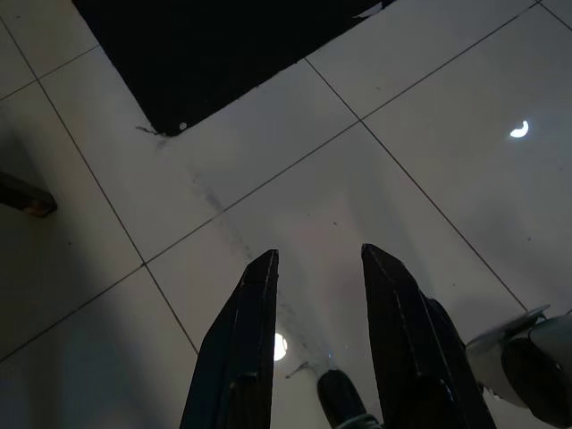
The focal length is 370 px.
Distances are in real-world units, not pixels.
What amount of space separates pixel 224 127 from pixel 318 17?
14.53 inches

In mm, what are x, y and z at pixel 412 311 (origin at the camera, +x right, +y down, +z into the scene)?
(26, 21, 79)

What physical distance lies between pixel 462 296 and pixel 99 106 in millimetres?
880

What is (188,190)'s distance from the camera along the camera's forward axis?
30.52 inches

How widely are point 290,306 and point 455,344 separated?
0.636 meters

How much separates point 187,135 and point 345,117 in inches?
13.92

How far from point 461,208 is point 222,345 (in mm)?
763

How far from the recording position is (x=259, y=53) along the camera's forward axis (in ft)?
2.858

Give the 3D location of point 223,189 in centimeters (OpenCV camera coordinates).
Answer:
(-13.7, -5.4, 77.1)

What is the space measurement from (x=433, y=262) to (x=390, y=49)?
1.665ft

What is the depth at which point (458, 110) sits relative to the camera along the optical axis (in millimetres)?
816

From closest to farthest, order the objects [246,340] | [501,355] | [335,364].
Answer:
[246,340] → [501,355] → [335,364]

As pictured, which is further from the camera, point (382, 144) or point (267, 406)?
point (382, 144)

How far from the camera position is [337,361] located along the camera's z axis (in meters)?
0.661

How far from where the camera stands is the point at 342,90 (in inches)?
32.79

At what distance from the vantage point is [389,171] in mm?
771

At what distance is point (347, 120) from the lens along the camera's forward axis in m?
0.810

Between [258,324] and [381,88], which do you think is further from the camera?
[381,88]

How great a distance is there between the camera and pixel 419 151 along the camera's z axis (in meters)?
0.786

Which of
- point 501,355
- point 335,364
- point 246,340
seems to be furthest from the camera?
point 335,364

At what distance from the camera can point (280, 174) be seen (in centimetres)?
77.7

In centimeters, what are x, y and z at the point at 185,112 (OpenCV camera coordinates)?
(-23.6, -23.6, 83.3)
